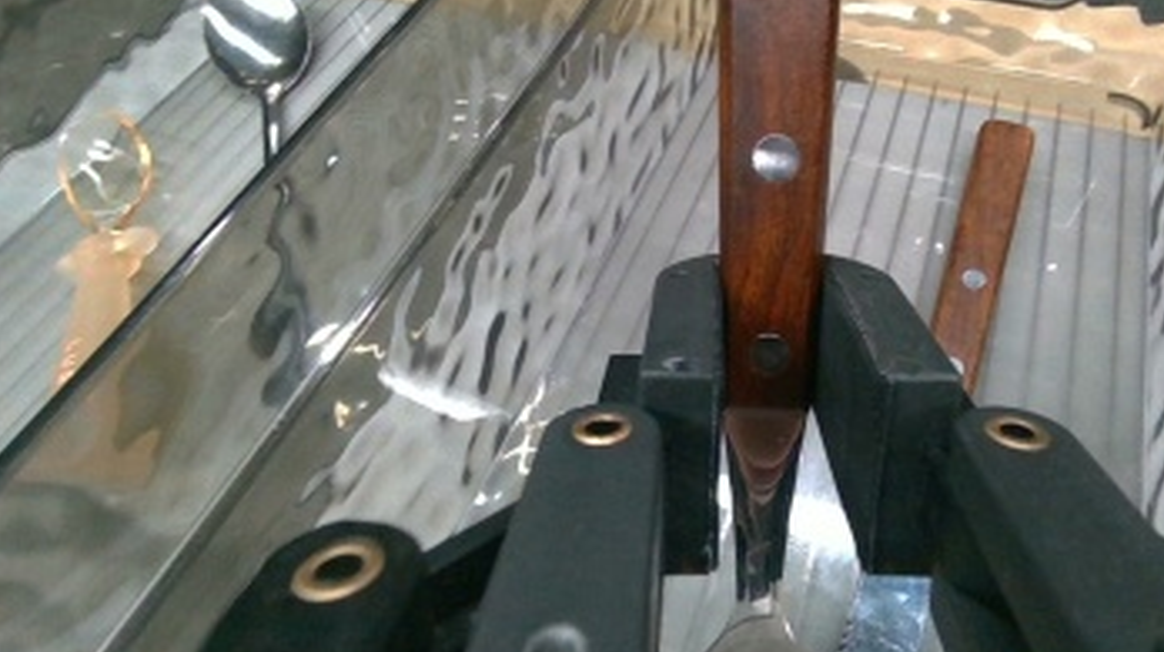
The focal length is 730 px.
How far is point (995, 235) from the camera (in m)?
0.204
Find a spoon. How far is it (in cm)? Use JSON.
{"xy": [255, 21], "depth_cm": 25.9}
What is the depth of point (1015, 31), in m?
0.235
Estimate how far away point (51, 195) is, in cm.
24.2
